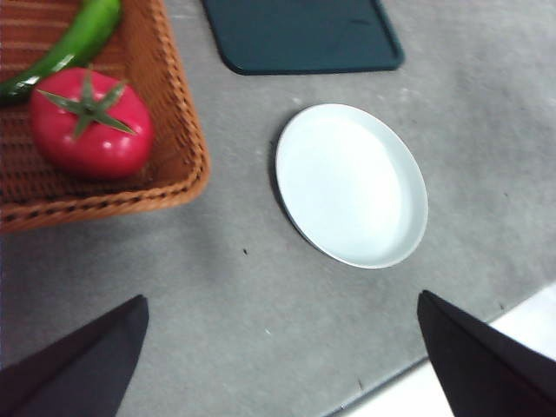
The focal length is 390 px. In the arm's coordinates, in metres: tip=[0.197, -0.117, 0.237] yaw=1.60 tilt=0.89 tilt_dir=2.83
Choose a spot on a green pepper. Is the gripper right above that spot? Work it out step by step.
Green pepper: pixel (65, 47)
Spot straight below the gripper: (180, 365)
Gap right in the picture ~ -0.125 m
Gap up in the picture ~ 0.230 m
Picture right, in the arm's axes = (cos(yaw), sin(yaw)) = (cos(1.60), sin(1.60)) = (-0.029, 1.000)
Picture up, in the arm's axes = (-sin(yaw), cos(yaw)) = (-1.000, -0.029)
Move = gap right * picture right + gap up * picture up = -0.125 * (-0.029, 1.000) + 0.230 * (-1.000, -0.029) = (-0.226, -0.132) m
New position = tip + move = (0.197, -0.117) + (-0.226, -0.132) = (-0.029, -0.249) m
Length of the move = sqrt((-0.226)**2 + (-0.132)**2) = 0.262 m
Lined up (within 0.02 m)? 0.262 >= 0.02, so no
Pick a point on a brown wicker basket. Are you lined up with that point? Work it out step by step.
Brown wicker basket: pixel (177, 165)
Spot straight below the gripper: (180, 365)
Gap right in the picture ~ -0.027 m
Gap up in the picture ~ 0.145 m
Picture right, in the arm's axes = (cos(yaw), sin(yaw)) = (cos(1.60), sin(1.60)) = (-0.029, 1.000)
Picture up, in the arm's axes = (-sin(yaw), cos(yaw)) = (-1.000, -0.029)
Move = gap right * picture right + gap up * picture up = -0.027 * (-0.029, 1.000) + 0.145 * (-1.000, -0.029) = (-0.144, -0.031) m
New position = tip + move = (0.197, -0.117) + (-0.144, -0.031) = (0.053, -0.148) m
Length of the move = sqrt((-0.144)**2 + (-0.031)**2) = 0.147 m
Lined up (within 0.02 m)? 0.147 >= 0.02, so no
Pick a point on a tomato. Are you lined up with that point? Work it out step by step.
Tomato: pixel (91, 135)
Spot straight below the gripper: (180, 365)
Gap right in the picture ~ -0.086 m
Gap up in the picture ~ 0.135 m
Picture right, in the arm's axes = (cos(yaw), sin(yaw)) = (cos(1.60), sin(1.60)) = (-0.029, 1.000)
Picture up, in the arm's axes = (-sin(yaw), cos(yaw)) = (-1.000, -0.029)
Move = gap right * picture right + gap up * picture up = -0.086 * (-0.029, 1.000) + 0.135 * (-1.000, -0.029) = (-0.133, -0.090) m
New position = tip + move = (0.197, -0.117) + (-0.133, -0.090) = (0.064, -0.207) m
Length of the move = sqrt((-0.133)**2 + (-0.090)**2) = 0.161 m
Lined up (within 0.02 m)? 0.161 >= 0.02, so no
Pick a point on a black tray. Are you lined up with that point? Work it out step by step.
Black tray: pixel (299, 35)
Spot straight below the gripper: (180, 365)
Gap right in the picture ~ 0.096 m
Gap up in the picture ~ 0.375 m
Picture right, in the arm's axes = (cos(yaw), sin(yaw)) = (cos(1.60), sin(1.60)) = (-0.029, 1.000)
Picture up, in the arm's axes = (-sin(yaw), cos(yaw)) = (-1.000, -0.029)
Move = gap right * picture right + gap up * picture up = 0.096 * (-0.029, 1.000) + 0.375 * (-1.000, -0.029) = (-0.378, 0.085) m
New position = tip + move = (0.197, -0.117) + (-0.378, 0.085) = (-0.181, -0.032) m
Length of the move = sqrt((-0.378)**2 + 0.085**2) = 0.387 m
Lined up (within 0.02 m)? 0.387 >= 0.02, so no
